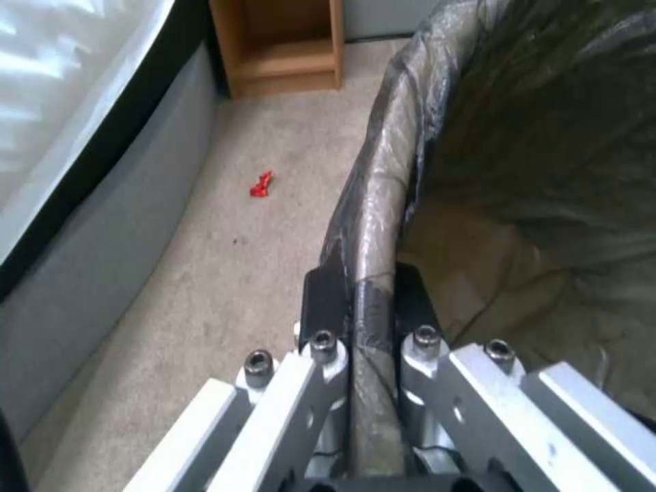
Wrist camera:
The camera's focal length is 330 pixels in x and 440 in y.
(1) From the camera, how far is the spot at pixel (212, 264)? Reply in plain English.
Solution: Approximately 72.5 centimeters.
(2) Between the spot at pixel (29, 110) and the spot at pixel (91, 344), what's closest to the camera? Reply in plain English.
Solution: The spot at pixel (29, 110) sits closer.
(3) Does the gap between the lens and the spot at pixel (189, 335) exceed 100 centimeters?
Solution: no
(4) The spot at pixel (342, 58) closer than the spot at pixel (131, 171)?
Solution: no
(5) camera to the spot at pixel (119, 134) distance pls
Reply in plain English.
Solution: I'd estimate 62.0 centimeters.
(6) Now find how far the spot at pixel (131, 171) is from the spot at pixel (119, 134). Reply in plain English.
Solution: approx 5.3 centimeters
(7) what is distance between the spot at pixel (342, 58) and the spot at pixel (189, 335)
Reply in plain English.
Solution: Somewhere around 87.6 centimeters.
